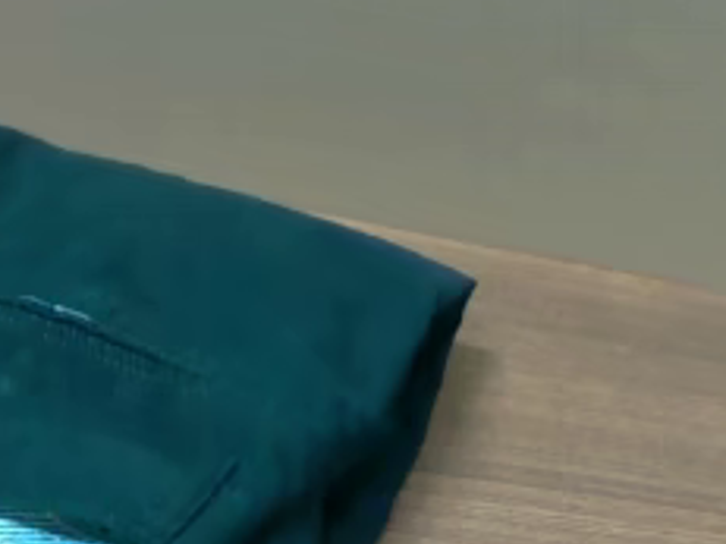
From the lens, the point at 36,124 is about 63.8 centimetres away.
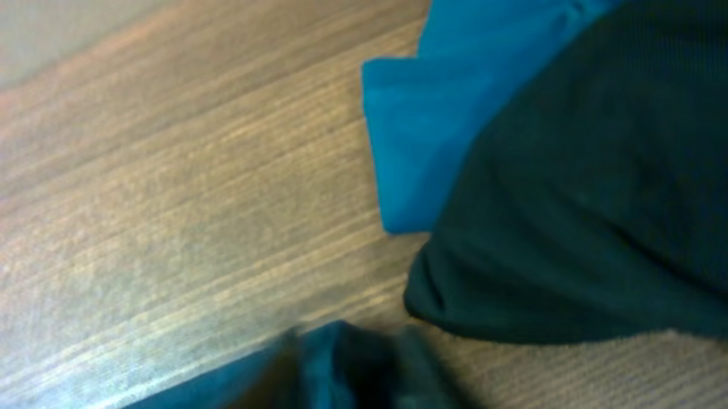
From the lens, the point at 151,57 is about 22.8 centimetres away.
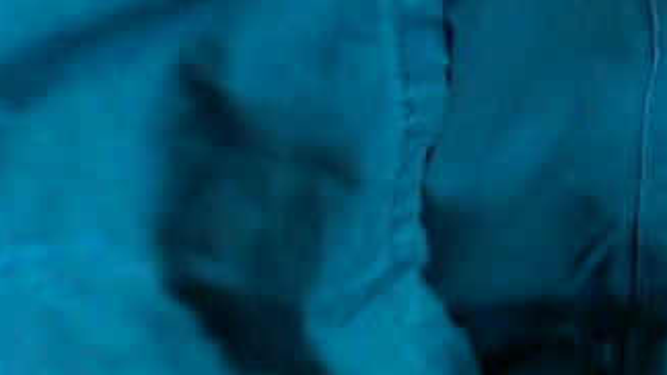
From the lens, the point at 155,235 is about 17.9 centimetres away.
